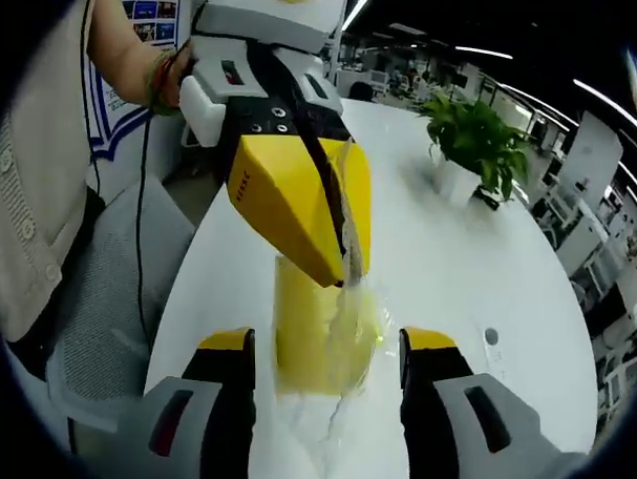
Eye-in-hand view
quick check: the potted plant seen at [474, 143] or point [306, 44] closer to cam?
Point [306, 44]
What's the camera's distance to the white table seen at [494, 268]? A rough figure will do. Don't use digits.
Forty-three centimetres
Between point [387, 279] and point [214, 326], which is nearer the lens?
Point [214, 326]
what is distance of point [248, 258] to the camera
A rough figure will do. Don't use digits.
Forty centimetres
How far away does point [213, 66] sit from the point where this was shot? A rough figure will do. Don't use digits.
Six centimetres
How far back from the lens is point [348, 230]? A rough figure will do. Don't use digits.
Six centimetres
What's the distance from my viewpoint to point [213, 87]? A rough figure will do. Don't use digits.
Six centimetres
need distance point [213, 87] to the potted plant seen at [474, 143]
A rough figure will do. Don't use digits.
Sixty centimetres
